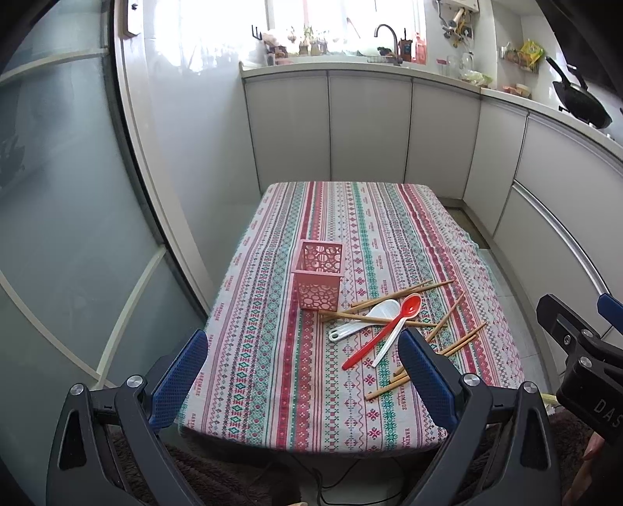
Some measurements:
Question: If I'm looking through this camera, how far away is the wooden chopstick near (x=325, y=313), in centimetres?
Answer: 40.1

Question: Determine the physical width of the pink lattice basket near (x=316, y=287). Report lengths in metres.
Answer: 0.073

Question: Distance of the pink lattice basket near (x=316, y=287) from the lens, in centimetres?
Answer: 37.8

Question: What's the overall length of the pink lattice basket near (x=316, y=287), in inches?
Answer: 4.7

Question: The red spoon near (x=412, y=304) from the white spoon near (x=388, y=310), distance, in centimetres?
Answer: 4.6

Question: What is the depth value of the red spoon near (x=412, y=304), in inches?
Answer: 15.7

